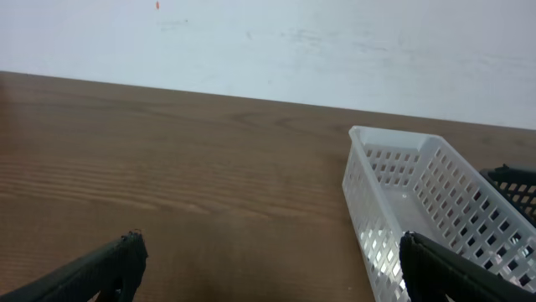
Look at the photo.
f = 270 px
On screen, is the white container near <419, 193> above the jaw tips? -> Yes.
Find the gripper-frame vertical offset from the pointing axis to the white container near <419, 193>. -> Move 0.143 meters down.
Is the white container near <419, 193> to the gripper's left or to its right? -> From what I can see, right.
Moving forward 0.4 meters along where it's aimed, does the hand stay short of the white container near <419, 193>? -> no
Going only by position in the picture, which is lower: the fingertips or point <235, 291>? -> Point <235, 291> is lower in the picture.
